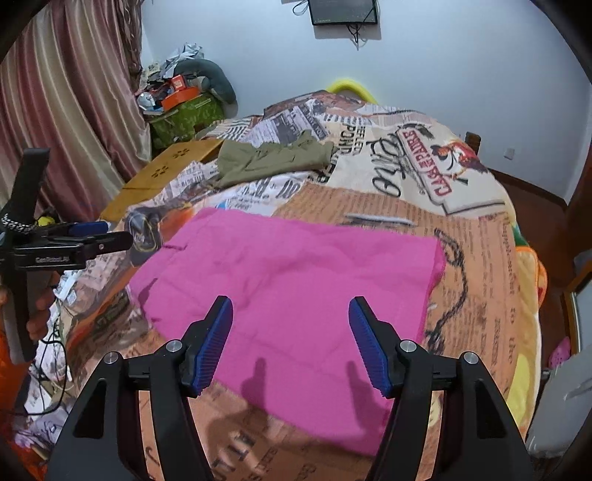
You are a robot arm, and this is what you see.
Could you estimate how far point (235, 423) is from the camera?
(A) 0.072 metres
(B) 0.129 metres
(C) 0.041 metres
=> B
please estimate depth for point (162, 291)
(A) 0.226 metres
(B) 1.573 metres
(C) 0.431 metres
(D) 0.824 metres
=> A
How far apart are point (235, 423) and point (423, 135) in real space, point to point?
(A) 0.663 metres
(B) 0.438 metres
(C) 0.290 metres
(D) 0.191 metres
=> A
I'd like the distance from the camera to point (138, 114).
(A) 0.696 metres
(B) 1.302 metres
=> B
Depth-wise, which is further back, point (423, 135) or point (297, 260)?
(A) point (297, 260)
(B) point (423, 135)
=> B
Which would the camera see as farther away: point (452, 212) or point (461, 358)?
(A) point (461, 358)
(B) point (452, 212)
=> B
